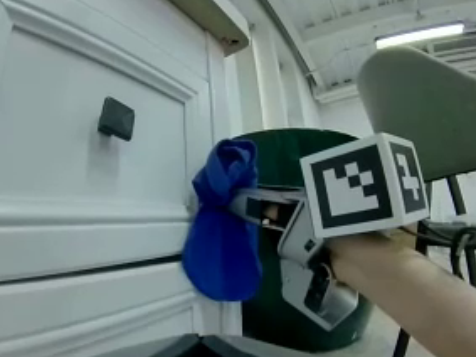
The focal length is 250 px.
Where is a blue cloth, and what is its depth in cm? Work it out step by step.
Pixel: (222, 265)
Opposite edges: (217, 144), (223, 300)
Apparent size = √((223 − 217)² + (300 − 144)²) = 156 px
True size ≈ 17.3 cm
Depth = focal length × true size / apparent size = 250 × 17.3 / 156 = 27.7 cm
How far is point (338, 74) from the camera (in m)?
3.650
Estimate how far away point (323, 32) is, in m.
2.745
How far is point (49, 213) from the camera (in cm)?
15.6
